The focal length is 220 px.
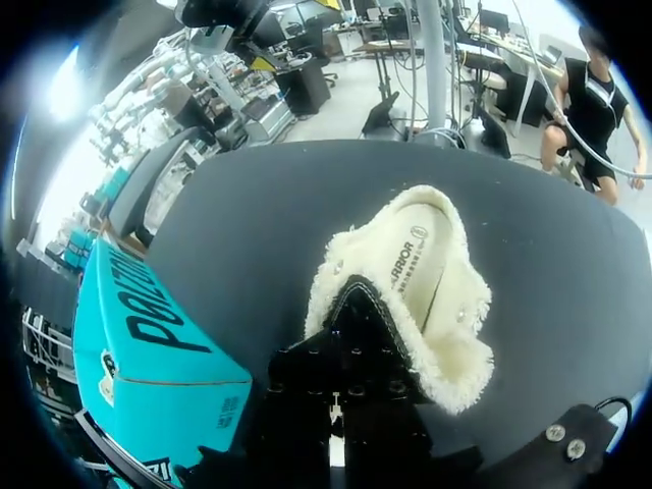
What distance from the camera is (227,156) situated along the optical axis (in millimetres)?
441

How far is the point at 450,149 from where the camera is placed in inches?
10.25

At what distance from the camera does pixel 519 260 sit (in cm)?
17.1

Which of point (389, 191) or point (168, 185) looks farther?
point (168, 185)

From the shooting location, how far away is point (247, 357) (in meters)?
0.21

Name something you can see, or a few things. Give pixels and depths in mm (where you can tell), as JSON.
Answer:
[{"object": "shoebox", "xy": [144, 337]}, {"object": "shoe", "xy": [433, 265], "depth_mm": 164}]

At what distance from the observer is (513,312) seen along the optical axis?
0.500 feet

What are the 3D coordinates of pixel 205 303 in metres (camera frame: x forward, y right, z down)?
(0.262, -0.184, 0.074)

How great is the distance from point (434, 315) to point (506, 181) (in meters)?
0.23

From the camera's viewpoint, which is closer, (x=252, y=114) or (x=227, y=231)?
(x=227, y=231)

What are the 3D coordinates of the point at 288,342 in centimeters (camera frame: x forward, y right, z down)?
(20.7, -4.7, 9.5)

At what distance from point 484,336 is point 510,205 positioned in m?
0.17

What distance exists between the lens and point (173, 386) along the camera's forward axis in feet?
0.34

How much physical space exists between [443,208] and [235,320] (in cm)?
25.9

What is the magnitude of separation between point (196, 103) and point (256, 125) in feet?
3.86

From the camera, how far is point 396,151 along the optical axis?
0.28 metres

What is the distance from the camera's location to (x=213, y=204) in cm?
36.0

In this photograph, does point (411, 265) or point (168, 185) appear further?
point (168, 185)
